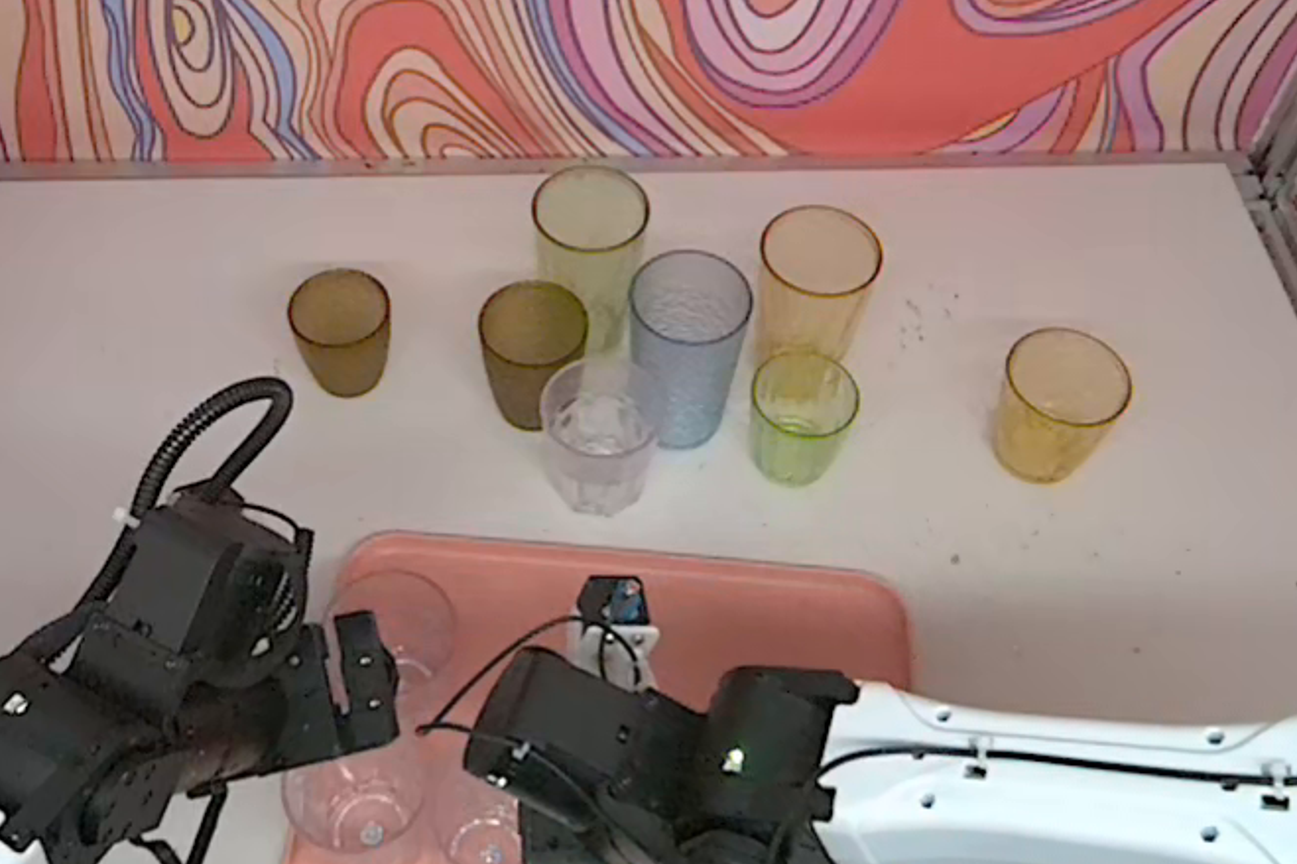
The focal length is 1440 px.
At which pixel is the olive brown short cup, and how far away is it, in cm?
(532, 329), 104.8 cm
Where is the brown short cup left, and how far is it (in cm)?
(341, 319), 103.7 cm
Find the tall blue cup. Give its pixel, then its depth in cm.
(691, 306), 102.5 cm
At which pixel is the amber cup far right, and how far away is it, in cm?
(1063, 390), 99.3 cm
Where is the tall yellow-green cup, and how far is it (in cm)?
(591, 219), 101.2 cm
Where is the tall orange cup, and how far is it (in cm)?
(815, 266), 98.9 cm
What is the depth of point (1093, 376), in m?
0.991
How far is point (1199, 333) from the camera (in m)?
1.120
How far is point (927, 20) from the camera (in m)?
1.168
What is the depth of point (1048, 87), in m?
1.224
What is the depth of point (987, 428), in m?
1.069
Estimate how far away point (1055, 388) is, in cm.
99.2
